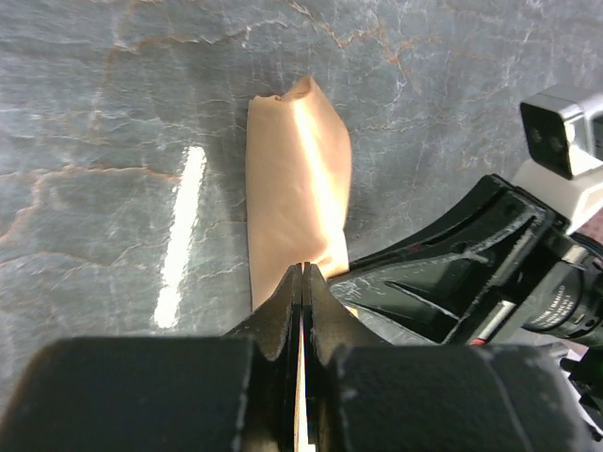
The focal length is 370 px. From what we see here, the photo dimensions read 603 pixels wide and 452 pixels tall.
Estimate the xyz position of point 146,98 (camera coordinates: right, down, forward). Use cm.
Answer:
(-8.5, -6.9, 19.4)

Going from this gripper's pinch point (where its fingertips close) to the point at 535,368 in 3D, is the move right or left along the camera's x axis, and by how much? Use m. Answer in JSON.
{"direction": "right", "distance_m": 0.023}

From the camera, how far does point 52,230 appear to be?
0.19 m

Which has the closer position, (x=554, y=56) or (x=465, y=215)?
(x=465, y=215)

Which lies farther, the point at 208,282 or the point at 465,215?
the point at 208,282

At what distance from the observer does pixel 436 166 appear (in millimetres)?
338

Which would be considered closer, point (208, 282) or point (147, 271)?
point (147, 271)

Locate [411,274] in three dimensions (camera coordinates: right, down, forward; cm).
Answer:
(6.2, 2.8, 21.8)

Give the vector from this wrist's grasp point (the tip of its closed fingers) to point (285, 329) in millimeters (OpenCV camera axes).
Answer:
(-3, 5, -63)

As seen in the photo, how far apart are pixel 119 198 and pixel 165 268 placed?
5.2cm

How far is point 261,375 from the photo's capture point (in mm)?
44

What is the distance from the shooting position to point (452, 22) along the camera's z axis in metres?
0.29

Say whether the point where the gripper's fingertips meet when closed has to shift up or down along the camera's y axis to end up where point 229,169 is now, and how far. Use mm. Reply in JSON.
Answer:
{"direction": "up", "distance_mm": 55}

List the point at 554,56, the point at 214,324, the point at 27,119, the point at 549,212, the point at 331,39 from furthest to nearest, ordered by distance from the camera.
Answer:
the point at 554,56
the point at 214,324
the point at 331,39
the point at 549,212
the point at 27,119

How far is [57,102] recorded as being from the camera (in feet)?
0.57

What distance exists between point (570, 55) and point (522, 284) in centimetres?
33.9

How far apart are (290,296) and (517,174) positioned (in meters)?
0.19

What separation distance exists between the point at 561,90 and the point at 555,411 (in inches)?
8.89

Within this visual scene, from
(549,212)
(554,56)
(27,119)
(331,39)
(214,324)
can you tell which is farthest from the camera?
(554,56)

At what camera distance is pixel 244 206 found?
0.805 feet

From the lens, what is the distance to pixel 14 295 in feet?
0.62

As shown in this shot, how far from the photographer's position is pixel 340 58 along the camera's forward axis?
249mm

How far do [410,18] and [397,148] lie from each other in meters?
0.10

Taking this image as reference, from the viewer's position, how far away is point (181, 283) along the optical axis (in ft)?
0.78

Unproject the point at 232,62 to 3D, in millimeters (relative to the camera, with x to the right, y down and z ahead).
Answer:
(-43, -95, 212)

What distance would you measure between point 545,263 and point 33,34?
275mm

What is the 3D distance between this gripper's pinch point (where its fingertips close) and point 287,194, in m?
0.06
